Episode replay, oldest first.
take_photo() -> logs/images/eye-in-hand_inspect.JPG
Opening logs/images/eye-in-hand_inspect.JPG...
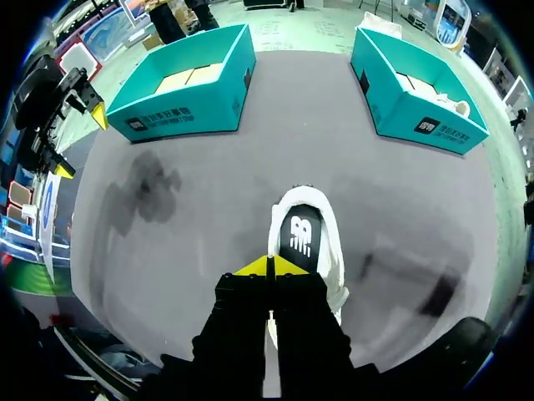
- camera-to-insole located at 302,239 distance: 8.8 inches
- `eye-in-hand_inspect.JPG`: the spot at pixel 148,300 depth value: 10.6 inches
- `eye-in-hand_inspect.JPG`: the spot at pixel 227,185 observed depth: 12.9 inches
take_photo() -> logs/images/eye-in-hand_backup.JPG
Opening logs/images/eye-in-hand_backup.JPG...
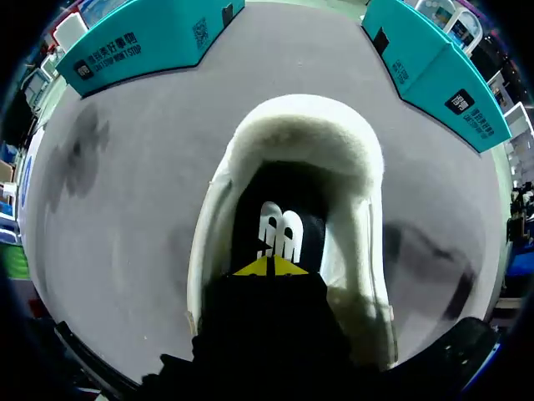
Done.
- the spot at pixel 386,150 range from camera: 6.7 inches
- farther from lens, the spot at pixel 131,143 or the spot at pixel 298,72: the spot at pixel 298,72
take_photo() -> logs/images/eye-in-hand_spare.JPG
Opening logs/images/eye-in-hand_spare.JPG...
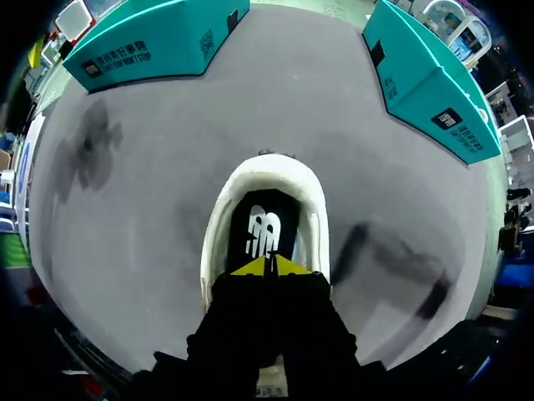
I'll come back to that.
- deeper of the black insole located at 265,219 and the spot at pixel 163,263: the spot at pixel 163,263
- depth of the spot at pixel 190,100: 8.3 inches
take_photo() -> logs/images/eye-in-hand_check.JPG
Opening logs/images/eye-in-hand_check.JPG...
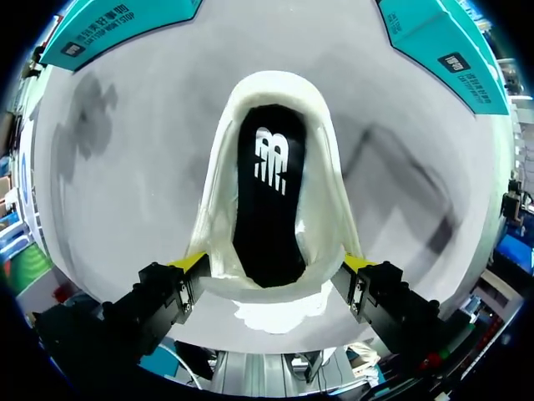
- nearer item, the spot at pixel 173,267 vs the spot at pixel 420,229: the spot at pixel 173,267
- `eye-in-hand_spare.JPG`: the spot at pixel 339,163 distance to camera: 8.3 inches
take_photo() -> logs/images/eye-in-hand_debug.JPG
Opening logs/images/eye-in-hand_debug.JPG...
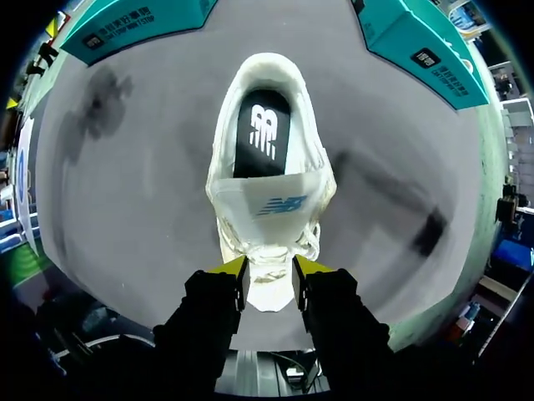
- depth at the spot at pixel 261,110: 7.1 inches
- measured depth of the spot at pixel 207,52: 8.1 inches
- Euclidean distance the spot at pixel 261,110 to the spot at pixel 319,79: 4.8 inches
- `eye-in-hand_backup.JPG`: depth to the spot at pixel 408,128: 7.1 inches
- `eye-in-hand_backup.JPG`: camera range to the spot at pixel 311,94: 7.2 inches
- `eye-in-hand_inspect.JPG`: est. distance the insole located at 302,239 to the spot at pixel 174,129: 14.4 inches
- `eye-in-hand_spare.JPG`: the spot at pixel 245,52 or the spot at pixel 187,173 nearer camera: the spot at pixel 187,173
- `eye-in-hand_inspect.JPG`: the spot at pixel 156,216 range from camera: 12.8 inches
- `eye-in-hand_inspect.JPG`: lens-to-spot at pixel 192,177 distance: 13.5 inches
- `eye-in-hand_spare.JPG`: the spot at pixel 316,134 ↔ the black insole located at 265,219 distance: 5.3 inches
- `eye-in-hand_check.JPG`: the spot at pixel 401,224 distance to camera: 8.6 inches
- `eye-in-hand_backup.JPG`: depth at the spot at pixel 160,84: 7.2 inches
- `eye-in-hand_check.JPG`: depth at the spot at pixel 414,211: 8.5 inches
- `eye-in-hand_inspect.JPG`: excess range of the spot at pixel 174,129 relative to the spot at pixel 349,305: 4.5 inches
